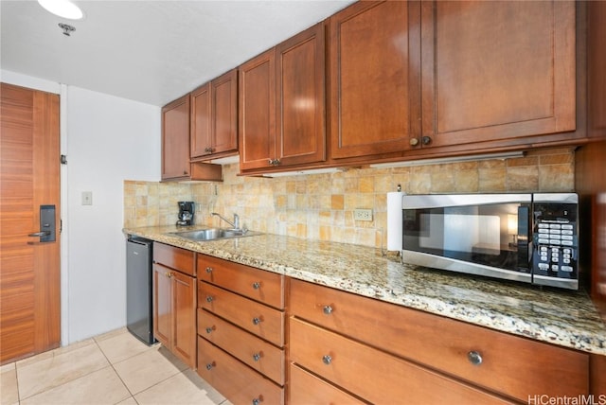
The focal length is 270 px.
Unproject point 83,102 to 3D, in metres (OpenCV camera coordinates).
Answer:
(-1.92, -0.88, 2.33)

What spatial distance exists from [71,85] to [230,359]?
2555mm

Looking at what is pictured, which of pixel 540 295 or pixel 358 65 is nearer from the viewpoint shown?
pixel 540 295

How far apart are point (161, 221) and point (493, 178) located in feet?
9.57

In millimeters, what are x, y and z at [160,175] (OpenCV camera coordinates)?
(-1513, -287, 2826)

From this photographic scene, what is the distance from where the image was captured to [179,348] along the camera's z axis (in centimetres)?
188

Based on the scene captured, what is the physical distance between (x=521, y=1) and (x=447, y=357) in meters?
1.16

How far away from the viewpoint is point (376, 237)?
158cm

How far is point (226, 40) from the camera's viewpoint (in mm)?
1595

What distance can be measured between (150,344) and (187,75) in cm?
223

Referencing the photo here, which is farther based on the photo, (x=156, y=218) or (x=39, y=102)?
(x=156, y=218)

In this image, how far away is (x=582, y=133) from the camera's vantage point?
817 mm

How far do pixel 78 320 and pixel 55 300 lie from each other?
0.25m

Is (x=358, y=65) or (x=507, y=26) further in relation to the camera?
(x=358, y=65)

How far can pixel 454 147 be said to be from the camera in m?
1.03

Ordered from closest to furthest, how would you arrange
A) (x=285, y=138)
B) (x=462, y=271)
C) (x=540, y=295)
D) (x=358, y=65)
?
(x=540, y=295) → (x=462, y=271) → (x=358, y=65) → (x=285, y=138)

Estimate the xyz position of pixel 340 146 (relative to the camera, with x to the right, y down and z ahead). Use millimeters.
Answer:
(190, -286, 1349)

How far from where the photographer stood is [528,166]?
1145 millimetres

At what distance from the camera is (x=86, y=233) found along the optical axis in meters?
2.35

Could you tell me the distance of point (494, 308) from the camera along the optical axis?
2.40ft

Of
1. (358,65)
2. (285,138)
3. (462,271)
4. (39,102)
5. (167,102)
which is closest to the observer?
(462,271)

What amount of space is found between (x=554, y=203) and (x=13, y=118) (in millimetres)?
3265

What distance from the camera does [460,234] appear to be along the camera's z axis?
100cm
